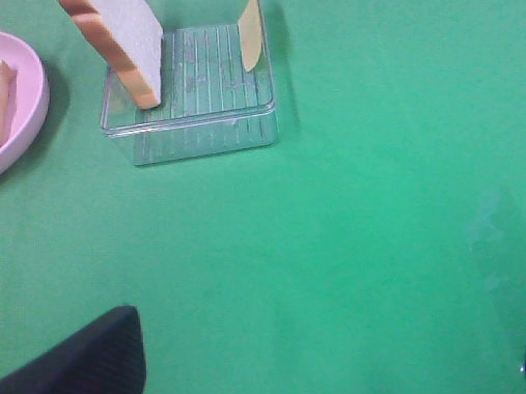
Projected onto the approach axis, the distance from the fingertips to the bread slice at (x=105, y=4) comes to 32.1cm.
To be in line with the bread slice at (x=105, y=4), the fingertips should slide 16.3cm to the left.
